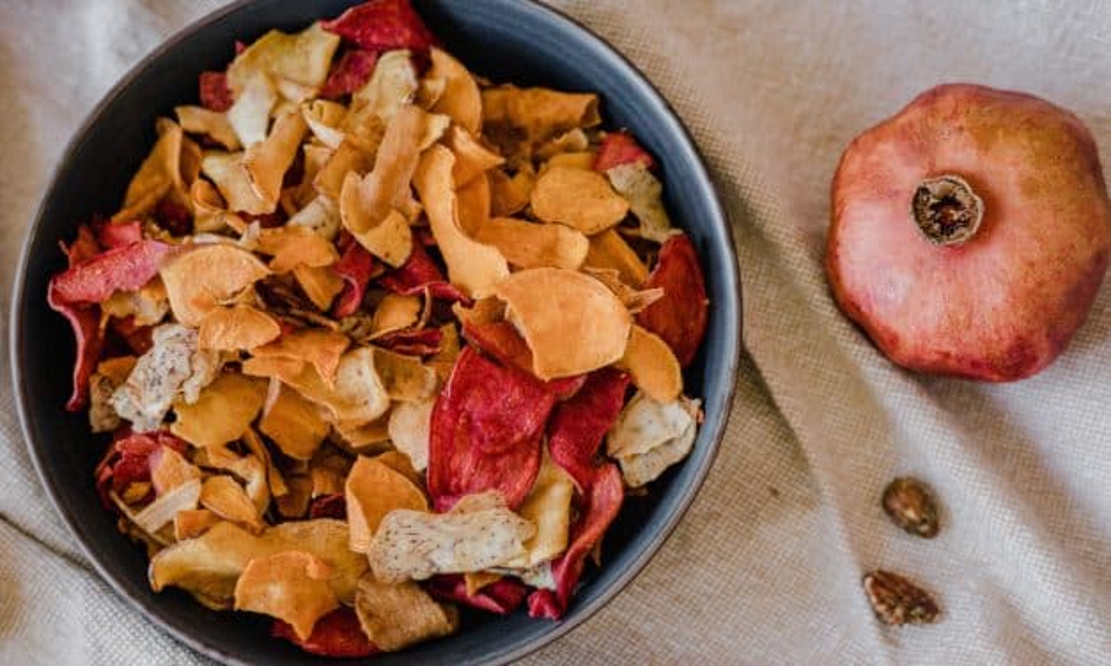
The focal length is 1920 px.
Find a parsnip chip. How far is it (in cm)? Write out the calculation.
Pixel: (241, 548)
Opposite edges: (147, 571), (364, 557)
Size in the image = sqrt((364 - 147)^2 + (571 - 557)^2) = 217 px
Actual size: about 6.2 cm
Depth = focal length * actual size / size in the image = 1920 * 6.2 / 217 = 54.9 cm
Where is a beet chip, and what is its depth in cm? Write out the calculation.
Pixel: (486, 431)
Opposite edges: (449, 507), (504, 367)
Size in the image = sqrt((504 - 449)^2 + (507 - 367)^2) = 150 px
Actual size: about 4.3 cm
Depth = focal length * actual size / size in the image = 1920 * 4.3 / 150 = 55.0 cm
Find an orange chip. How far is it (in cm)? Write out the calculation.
Pixel: (566, 319)
Opposite edges: (504, 280), (622, 355)
Size in the image = sqrt((622 - 504)^2 + (355 - 280)^2) = 140 px
Actual size: about 3.9 cm
Depth = focal length * actual size / size in the image = 1920 * 3.9 / 140 = 53.5 cm
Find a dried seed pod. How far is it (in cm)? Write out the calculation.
Pixel: (899, 599)
Opposite edges: (863, 581), (936, 619)
Size in the image = sqrt((936 - 863)^2 + (619 - 581)^2) = 82 px
Actual size: about 2.7 cm
Depth = focal length * actual size / size in the image = 1920 * 2.7 / 82 = 63.2 cm
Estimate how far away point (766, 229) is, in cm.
61.8
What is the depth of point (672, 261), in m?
0.562
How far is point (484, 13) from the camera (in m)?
0.580
